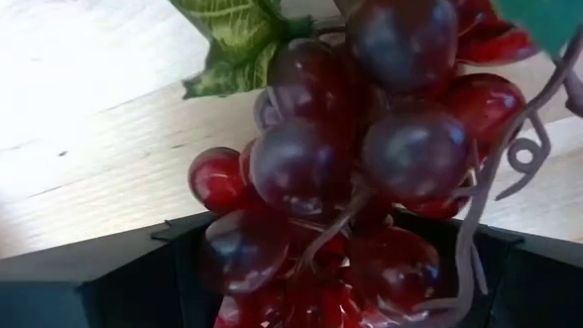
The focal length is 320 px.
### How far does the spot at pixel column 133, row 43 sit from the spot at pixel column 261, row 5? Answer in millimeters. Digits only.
38

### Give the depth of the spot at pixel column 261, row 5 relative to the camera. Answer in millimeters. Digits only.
67

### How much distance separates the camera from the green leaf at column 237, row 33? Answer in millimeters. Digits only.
67

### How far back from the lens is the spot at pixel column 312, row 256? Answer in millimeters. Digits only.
78

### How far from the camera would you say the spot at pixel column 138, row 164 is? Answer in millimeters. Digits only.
99

